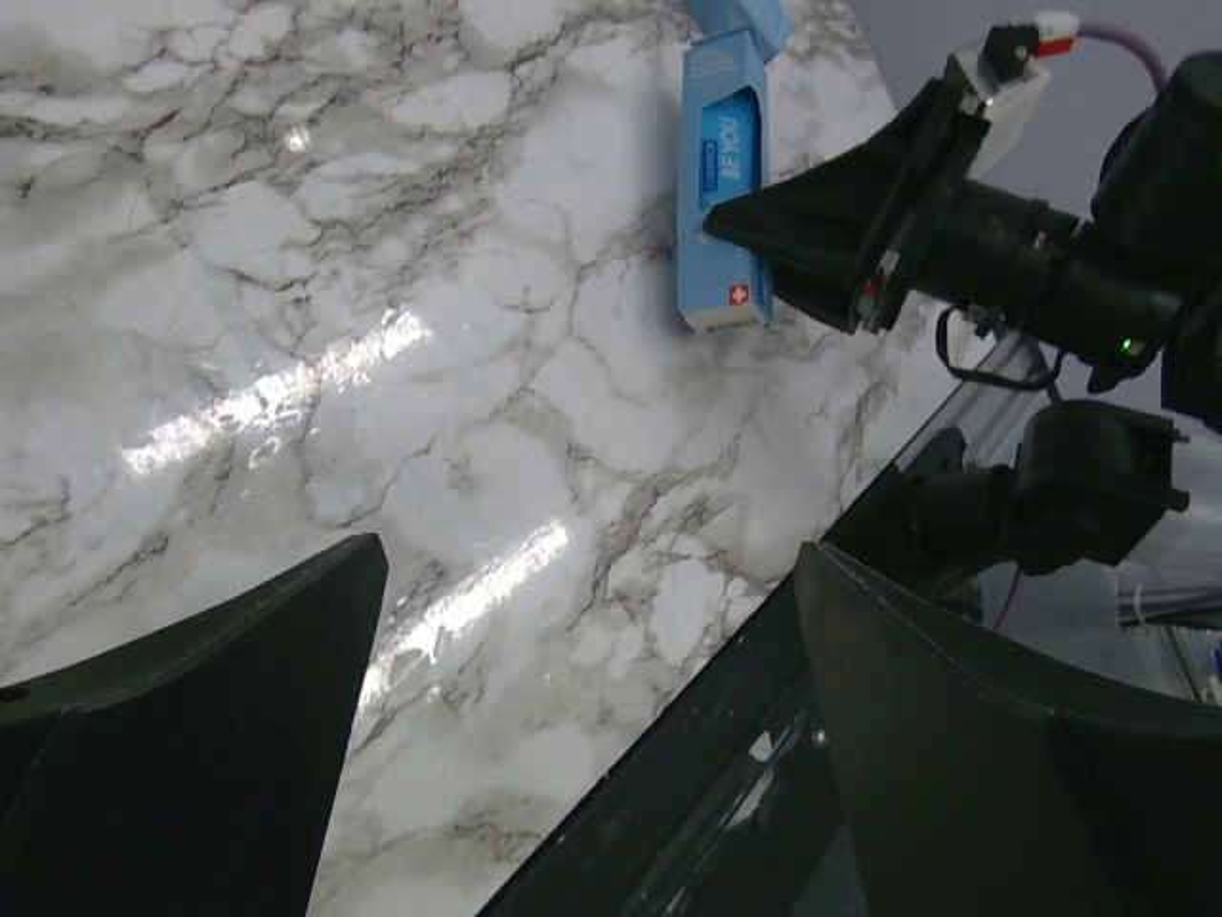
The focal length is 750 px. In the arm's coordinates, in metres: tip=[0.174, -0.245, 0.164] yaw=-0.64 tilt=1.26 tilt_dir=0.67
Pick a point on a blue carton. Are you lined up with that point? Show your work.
Blue carton: pixel (722, 148)
Going straight down, the gripper lands at: (330, 619)
Offset right in the picture ≈ 0.159 m
Offset up in the picture ≈ 0.248 m
Picture right, in the arm's axes = (cos(yaw), sin(yaw)) = (cos(-0.64), sin(-0.64)) = (0.802, -0.597)
Picture up, in the arm's axes = (-sin(yaw), cos(yaw)) = (0.597, 0.802)
Move = offset right × picture right + offset up × picture up = 0.159 × (0.802, -0.597) + 0.248 × (0.597, 0.802) = (0.276, 0.104) m
Goal = tip + move = (0.174, -0.245) + (0.276, 0.104) = (0.450, -0.141) m
Length of the move = √(0.276² + 0.104²) = 0.295 m
Lined up (within 0.02 m)? 0.295 ≥ 0.02, so no
